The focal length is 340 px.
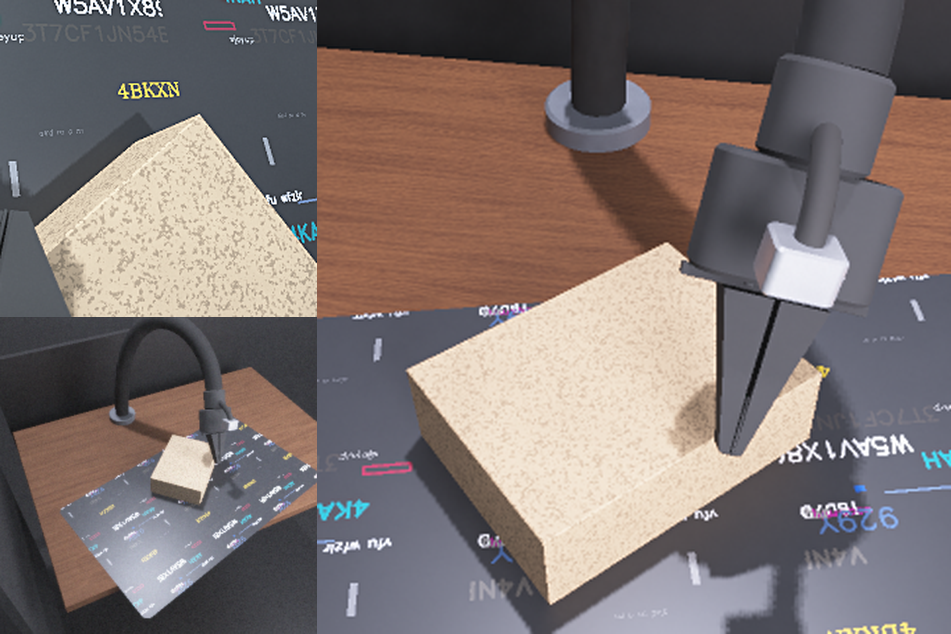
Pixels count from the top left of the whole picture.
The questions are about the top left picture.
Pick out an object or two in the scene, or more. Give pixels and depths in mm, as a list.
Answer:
- box [210,313]: 154 mm

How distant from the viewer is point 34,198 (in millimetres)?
179

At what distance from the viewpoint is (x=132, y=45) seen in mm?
235

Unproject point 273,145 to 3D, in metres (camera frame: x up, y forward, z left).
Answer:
(0.011, 0.285, -0.075)

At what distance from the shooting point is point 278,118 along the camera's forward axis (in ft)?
0.963

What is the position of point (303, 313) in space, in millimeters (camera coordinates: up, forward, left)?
(-66, 180, -56)

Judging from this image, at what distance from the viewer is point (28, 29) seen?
194 millimetres

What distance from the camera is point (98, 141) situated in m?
0.207

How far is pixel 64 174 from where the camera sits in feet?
0.628

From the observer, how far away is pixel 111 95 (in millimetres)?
219

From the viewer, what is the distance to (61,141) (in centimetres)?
19.4
